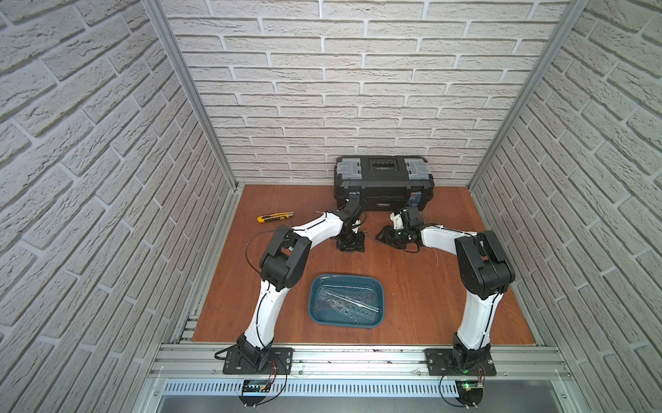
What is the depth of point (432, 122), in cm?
101.2
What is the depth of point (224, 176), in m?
1.187
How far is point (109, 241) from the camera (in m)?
0.589
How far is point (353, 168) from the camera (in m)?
1.045
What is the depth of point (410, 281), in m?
0.925
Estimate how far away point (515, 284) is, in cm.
96.1
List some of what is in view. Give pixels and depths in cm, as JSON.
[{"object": "clear triangular scale ruler", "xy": [352, 309], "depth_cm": 85.4}, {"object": "black plastic toolbox", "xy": [400, 183], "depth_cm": 100.7}, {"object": "aluminium front rail", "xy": [309, 362], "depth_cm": 76.2}, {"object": "teal plastic tray", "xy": [335, 299], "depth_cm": 87.3}, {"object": "yellow utility knife", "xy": [274, 216], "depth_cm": 110.3}]
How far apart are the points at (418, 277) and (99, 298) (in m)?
0.920
